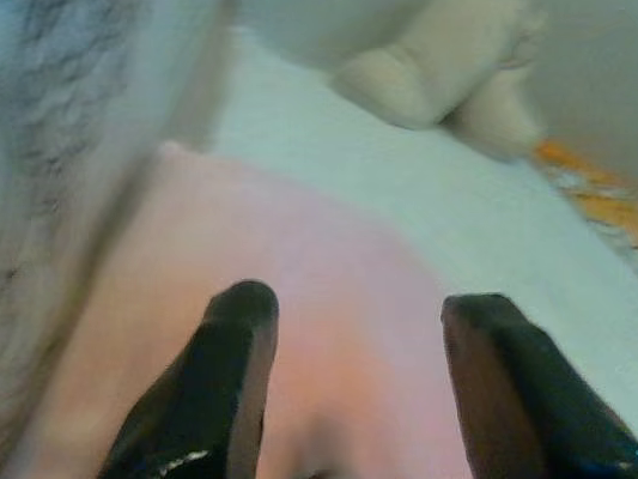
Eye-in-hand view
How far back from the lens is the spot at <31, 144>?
4.2 inches
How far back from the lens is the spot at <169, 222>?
9.2 inches
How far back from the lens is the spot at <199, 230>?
9.1 inches
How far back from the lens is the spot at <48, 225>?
5.0 inches
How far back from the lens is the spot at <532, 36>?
40.3 inches
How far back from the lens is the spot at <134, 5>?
7.5 inches
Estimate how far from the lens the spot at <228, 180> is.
11.0 inches
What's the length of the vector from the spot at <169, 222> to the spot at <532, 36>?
40.5 inches
